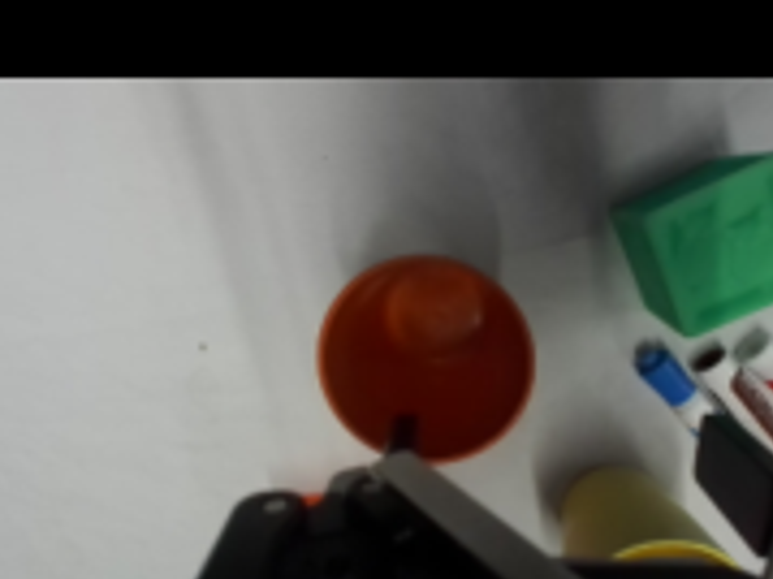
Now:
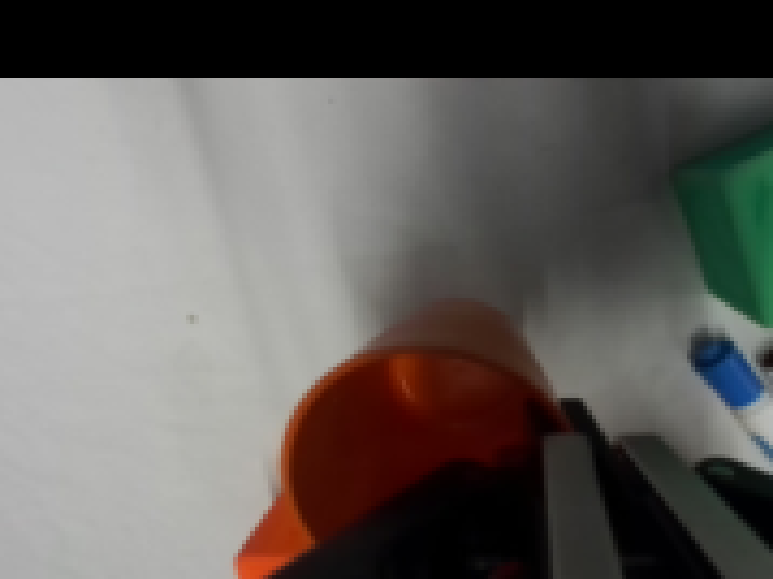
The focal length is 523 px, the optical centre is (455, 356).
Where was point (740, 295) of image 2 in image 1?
[667, 312]
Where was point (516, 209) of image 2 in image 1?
[483, 245]
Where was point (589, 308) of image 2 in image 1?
[548, 326]
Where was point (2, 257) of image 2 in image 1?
[25, 298]
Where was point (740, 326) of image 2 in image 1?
[672, 337]
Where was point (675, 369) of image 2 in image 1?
[623, 374]
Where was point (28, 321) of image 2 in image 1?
[48, 356]
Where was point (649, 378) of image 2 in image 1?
[602, 383]
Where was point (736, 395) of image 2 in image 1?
[673, 394]
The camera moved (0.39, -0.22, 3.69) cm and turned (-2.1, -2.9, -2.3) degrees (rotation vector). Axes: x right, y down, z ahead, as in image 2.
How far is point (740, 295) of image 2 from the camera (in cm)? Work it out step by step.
Same point in image 1: (667, 312)
Lens distortion: small
With the camera's turn undone = (667, 312) rotated by (2.1, 2.9, 2.3) degrees = (701, 301)
Shift in x = 701 - 740 = -39 px
Pixels from centre = 701 - 455 = 246 px
Depth = (focal length * move right - pixels from centre * move ahead) / shift = (523 * 0.39 - 246 * 3.69) / (-39) = (203.97 - 907.74) / (-39) = -703.77 / (-39) = 18.0 cm
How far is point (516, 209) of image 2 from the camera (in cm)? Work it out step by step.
Same point in image 1: (483, 245)
Lens distortion: small
With the camera's turn undone = (483, 245) rotated by (2.1, 2.9, 2.3) degrees = (515, 226)
Shift in y = 226 - 209 = 17 px
Pixels from centre = 226 - 356 = -130 px
Depth = (focal length * move down - pixels from centre * move ahead) / shift = (523 * (-0.22) - (-130) * 3.69) / 17 = (-115.06 - (-479.7)) / 17 = 364.64 / 17 = 21.4 cm
